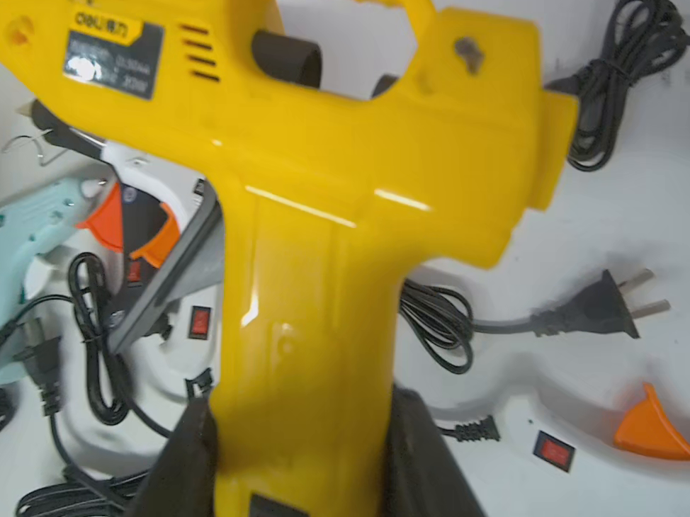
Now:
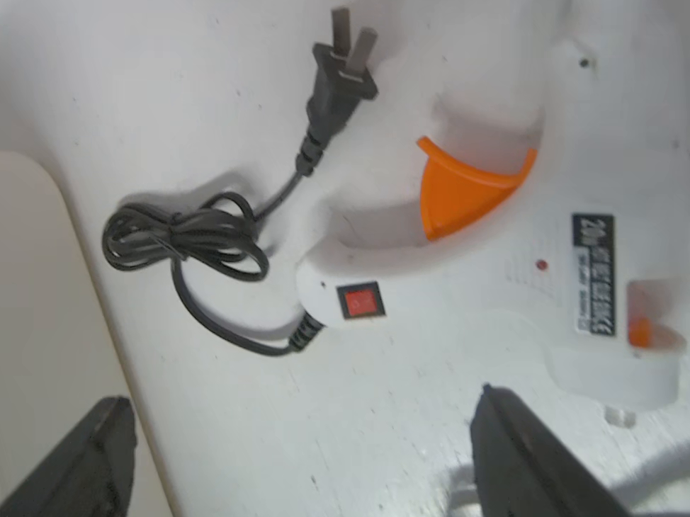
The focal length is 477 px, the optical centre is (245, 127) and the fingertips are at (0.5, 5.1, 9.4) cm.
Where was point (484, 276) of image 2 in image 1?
[657, 498]
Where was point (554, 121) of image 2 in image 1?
out of view
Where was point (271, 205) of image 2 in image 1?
[490, 327]
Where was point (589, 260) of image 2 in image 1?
out of view
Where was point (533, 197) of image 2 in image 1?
out of view
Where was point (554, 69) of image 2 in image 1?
out of view
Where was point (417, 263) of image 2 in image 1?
[612, 458]
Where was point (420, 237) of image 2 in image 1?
[607, 437]
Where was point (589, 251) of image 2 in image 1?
out of view
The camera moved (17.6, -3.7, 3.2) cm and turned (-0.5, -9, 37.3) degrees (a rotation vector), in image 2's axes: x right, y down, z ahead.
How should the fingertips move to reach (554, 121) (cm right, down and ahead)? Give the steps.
In image 1: out of view, so can't triangulate
Estimated depth ≈ 12.7 cm
Right of the camera = (x - centre x) × depth / focal length = (554 - 245) × 12.7 / 477 = 8.2 cm
Down from the camera = (y - centre y) × depth / focal length = (121 - 127) × 12.7 / 477 = -0.2 cm
From the fingertips = (right, down, depth) - fingertips = (8.2, -0.2, 12.7) - (0.5, 5.1, 9.4) = (7.7, -5.3, 3.3) cm
Between the fingers? no
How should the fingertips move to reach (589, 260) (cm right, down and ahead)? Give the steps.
In image 1: out of view, so can't triangulate
Estimated depth ≈ 12.3 cm
Right of the camera ≈ 8.9 cm
Down from the camera ≈ 3.2 cm
From the fingertips = (right, down, depth) - fingertips = (8.9, 3.2, 12.3) - (0.5, 5.1, 9.4) = (8.4, -1.9, 2.9) cm
Between the fingers? no
